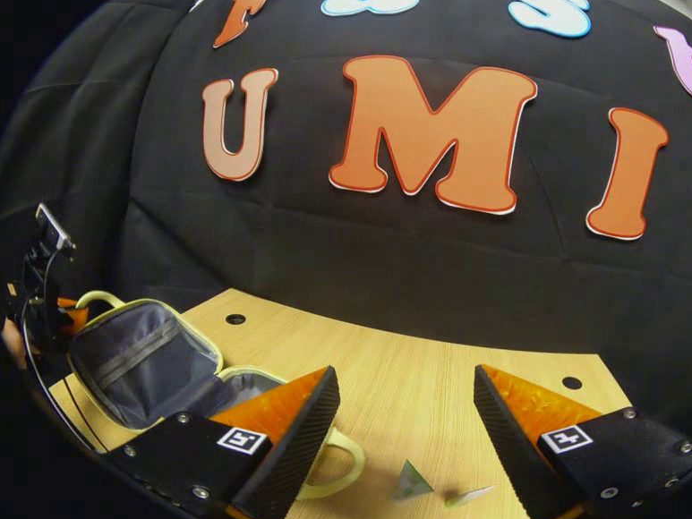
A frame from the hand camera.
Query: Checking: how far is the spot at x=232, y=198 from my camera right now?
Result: 704 mm from the camera.
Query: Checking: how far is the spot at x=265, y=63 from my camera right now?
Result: 514 mm from the camera.
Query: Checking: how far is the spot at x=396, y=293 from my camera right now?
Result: 634 mm from the camera.
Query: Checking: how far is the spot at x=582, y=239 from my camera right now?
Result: 413 mm from the camera.
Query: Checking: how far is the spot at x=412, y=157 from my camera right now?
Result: 487 mm from the camera.
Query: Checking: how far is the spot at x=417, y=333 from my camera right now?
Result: 666 mm from the camera.
